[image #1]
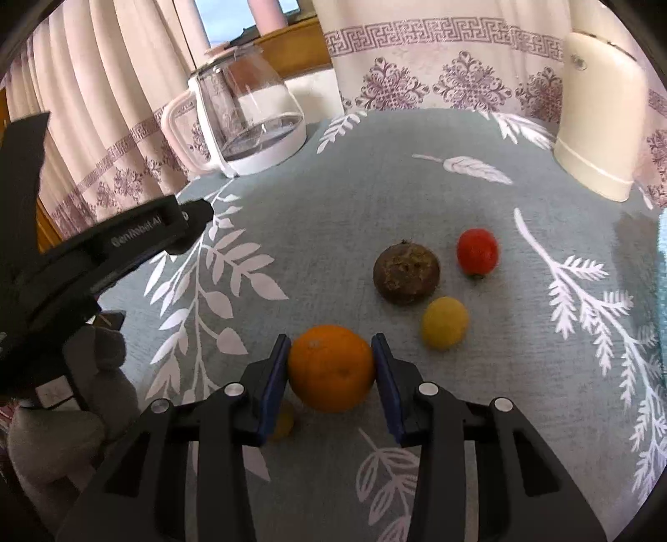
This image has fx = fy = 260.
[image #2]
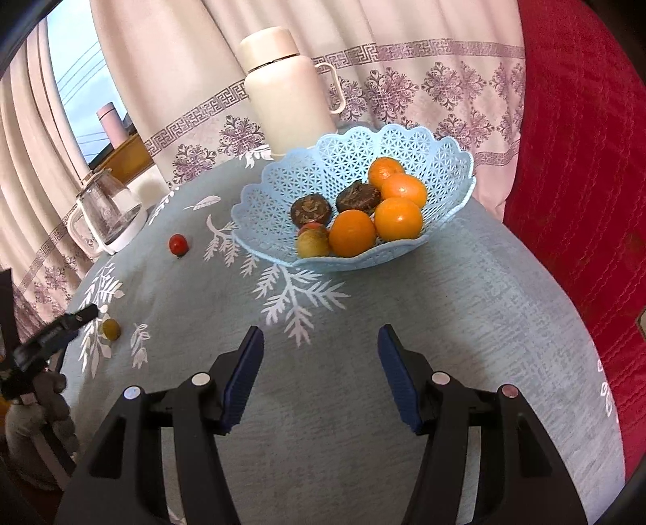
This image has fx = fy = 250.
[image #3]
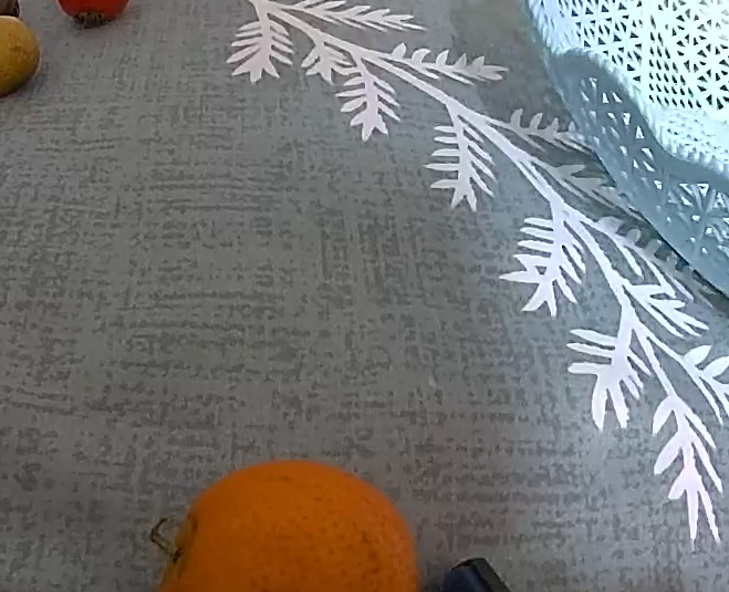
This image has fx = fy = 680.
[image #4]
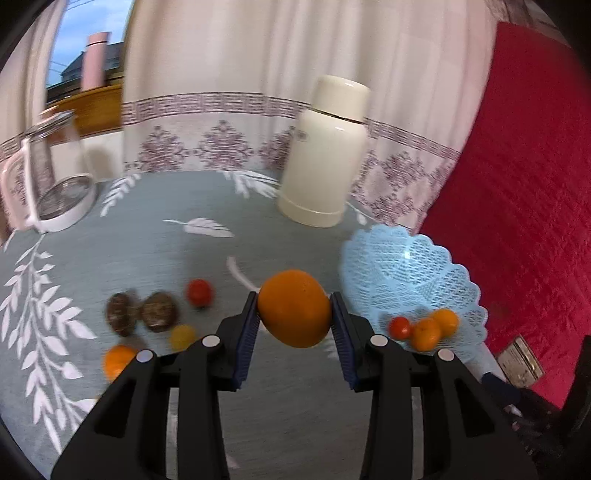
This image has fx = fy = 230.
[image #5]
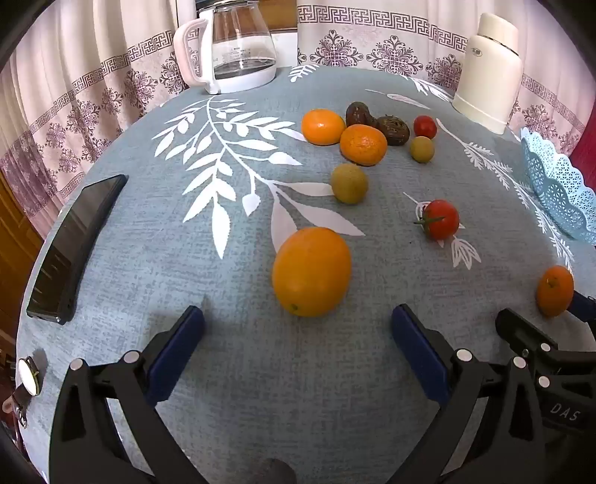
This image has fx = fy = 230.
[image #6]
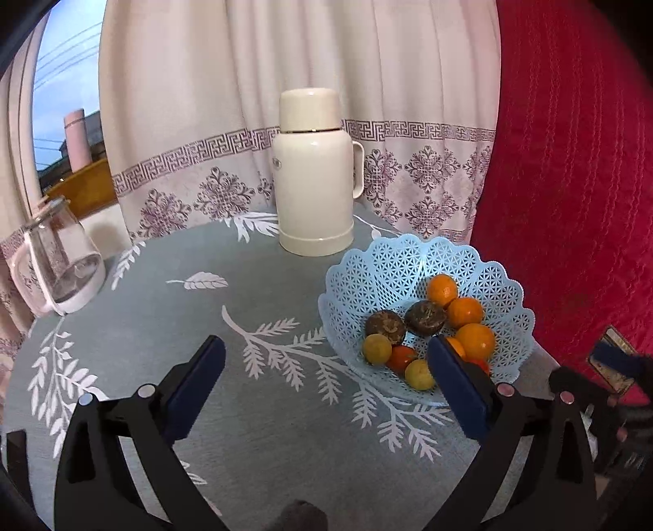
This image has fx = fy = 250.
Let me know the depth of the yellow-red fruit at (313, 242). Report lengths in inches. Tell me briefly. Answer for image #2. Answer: 7.1 inches from the camera.
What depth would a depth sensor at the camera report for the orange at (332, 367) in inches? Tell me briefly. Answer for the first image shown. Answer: Close to 3.8 inches.
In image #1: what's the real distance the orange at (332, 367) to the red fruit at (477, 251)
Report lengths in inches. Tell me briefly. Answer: Around 4.2 inches, point to point.
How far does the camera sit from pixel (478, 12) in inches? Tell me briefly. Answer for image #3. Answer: About 10.4 inches from the camera.
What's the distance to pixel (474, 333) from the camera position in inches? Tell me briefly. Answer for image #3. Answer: Roughly 5.9 inches from the viewpoint.
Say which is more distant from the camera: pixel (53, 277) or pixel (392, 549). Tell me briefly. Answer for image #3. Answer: My answer is pixel (53, 277).
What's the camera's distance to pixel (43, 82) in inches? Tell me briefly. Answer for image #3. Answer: 7.5 inches from the camera.
